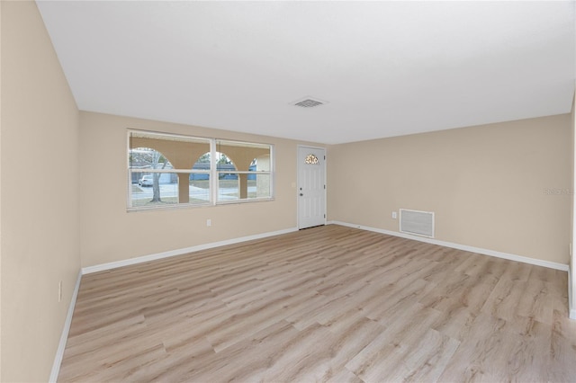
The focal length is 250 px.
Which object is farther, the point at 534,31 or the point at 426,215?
the point at 426,215

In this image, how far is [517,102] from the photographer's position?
2.96 metres

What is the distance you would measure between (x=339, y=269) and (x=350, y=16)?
307cm

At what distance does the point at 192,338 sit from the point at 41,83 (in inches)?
81.0

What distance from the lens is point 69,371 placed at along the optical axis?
1.71 metres

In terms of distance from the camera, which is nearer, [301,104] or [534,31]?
[534,31]

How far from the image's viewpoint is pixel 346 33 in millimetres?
1579

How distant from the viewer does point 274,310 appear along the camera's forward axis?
2502mm

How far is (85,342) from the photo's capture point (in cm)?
201

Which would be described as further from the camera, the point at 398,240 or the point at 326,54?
the point at 398,240

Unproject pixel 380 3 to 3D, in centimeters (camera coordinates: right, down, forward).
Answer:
(48, -99, 131)

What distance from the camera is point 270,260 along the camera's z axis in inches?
156

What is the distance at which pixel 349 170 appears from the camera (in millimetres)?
6402

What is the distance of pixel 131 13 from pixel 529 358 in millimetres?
3508

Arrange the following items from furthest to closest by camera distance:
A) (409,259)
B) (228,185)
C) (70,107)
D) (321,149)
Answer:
(321,149) → (228,185) → (409,259) → (70,107)

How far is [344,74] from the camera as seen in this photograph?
2.19m

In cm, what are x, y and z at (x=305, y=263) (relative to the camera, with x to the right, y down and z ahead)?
(27, 111, 382)

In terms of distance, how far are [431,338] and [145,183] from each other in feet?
13.7

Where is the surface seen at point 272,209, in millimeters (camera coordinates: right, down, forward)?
(-349, 409, 5543)

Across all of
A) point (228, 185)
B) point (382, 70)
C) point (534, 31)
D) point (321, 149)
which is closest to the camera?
point (534, 31)

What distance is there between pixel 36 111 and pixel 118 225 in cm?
273

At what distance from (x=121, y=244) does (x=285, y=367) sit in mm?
3140

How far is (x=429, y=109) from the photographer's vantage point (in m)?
3.27
